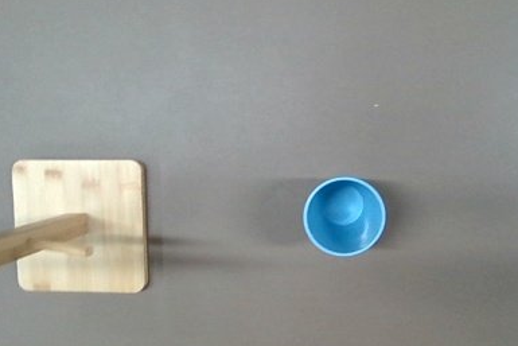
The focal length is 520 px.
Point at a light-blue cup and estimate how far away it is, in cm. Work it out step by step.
Location: (345, 209)
Opposite edges: (303, 216), (385, 216)
Size in pixels = 385 - 303 = 82 px
Physical size ~ 8.9 cm
Depth = focal length * physical size / size in pixels = 520 * 8.9 / 82 = 56.4 cm
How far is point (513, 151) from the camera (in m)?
0.595
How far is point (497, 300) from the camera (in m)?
0.612
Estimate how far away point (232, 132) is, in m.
0.615
